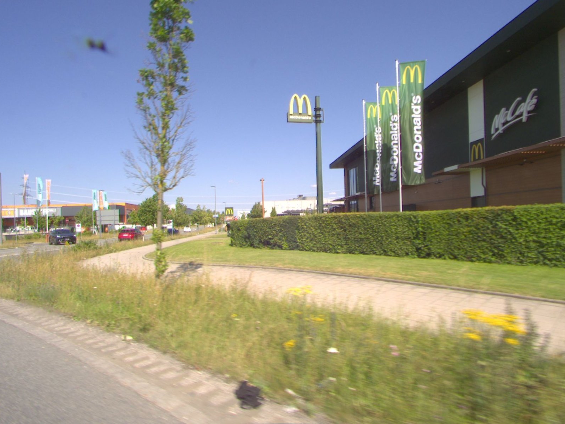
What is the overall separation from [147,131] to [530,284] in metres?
8.23

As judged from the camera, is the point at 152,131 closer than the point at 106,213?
Yes

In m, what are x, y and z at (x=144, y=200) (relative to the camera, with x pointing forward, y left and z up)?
(36.62, 14.55, 1.19)

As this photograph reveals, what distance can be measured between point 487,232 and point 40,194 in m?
63.9

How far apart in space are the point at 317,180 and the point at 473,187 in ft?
113

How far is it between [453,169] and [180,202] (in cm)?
3733

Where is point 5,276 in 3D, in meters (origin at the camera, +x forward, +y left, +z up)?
(8.71, 6.96, -1.56)

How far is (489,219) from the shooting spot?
10327 millimetres

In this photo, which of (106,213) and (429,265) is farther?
(106,213)

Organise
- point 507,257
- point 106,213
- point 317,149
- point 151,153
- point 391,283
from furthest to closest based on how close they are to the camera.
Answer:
point 106,213 → point 317,149 → point 507,257 → point 391,283 → point 151,153

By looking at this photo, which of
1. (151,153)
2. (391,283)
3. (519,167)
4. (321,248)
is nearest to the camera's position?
(151,153)

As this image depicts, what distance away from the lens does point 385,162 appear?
23.2 m

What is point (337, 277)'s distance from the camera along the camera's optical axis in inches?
340

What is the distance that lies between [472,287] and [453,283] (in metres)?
0.44

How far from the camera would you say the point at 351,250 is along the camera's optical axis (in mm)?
13872

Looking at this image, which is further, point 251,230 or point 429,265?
point 251,230

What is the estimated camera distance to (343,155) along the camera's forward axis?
4375 centimetres

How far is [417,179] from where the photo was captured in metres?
19.7

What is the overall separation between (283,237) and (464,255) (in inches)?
320

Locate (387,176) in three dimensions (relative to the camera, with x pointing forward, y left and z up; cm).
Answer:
(2306, -698, 226)

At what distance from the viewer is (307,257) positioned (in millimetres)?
12926

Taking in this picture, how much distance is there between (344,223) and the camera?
1405 cm

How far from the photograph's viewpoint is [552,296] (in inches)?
241
